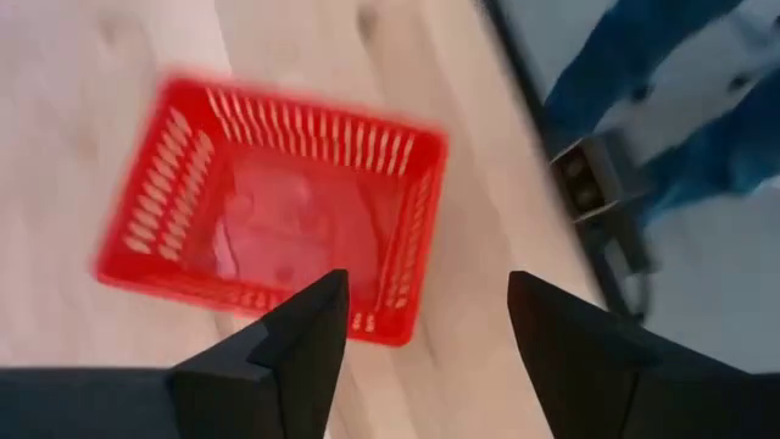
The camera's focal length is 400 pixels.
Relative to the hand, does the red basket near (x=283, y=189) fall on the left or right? Left for the red basket near (x=283, y=189).
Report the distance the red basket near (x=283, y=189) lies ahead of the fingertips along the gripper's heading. Roughly 152 millimetres ahead of the tips.
